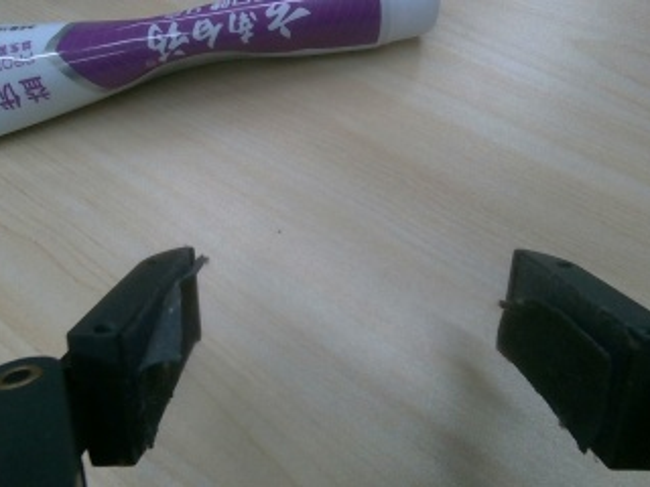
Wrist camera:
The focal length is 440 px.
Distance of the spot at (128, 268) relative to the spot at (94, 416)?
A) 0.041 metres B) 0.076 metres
B
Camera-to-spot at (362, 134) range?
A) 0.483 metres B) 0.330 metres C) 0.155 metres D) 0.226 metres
C
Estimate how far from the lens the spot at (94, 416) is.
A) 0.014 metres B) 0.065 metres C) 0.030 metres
B
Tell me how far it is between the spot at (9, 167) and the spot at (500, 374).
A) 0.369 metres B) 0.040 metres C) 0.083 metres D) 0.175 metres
D
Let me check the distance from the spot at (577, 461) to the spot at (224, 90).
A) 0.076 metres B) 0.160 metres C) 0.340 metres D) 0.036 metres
B
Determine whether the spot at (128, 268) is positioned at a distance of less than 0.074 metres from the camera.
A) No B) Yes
A
